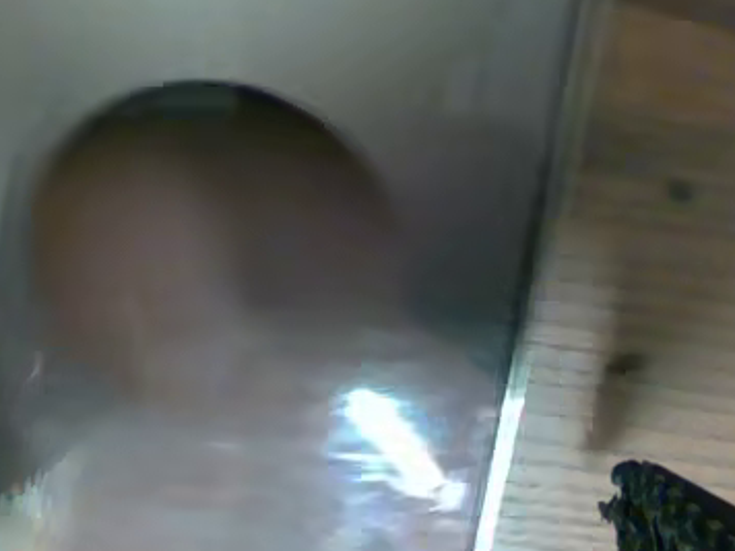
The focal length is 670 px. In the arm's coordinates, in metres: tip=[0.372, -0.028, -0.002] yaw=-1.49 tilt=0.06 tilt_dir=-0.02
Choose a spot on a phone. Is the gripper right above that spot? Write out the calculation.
Phone: pixel (234, 302)
Where the gripper would land: (294, 457)
Offset right in the picture ≈ -0.009 m
Offset up in the picture ≈ 0.027 m
Picture right, in the arm's axes = (cos(yaw), sin(yaw)) = (cos(-1.49), sin(-1.49)) = (0.081, -0.997)
Picture up, in the arm's axes = (-sin(yaw), cos(yaw)) = (0.997, 0.081)
Move = offset right × picture right + offset up × picture up = -0.009 × (0.081, -0.997) + 0.027 × (0.997, 0.081) = (0.026, 0.011) m
Target = tip + move = (0.372, -0.028) + (0.026, 0.011) = (0.398, -0.017) m
Length of the move = √(0.026² + 0.011²) = 0.028 m
Lined up (within 0.02 m)? 0.028 ≥ 0.02, so no
